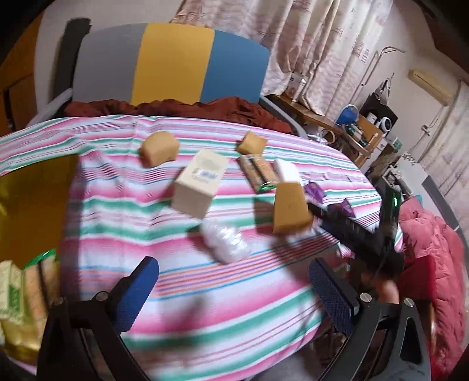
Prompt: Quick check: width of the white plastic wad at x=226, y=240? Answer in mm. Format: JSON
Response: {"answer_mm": 38}

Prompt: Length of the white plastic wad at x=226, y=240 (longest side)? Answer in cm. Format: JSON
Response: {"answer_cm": 6.3}

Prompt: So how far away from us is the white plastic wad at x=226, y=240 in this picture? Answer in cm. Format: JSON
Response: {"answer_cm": 20.4}

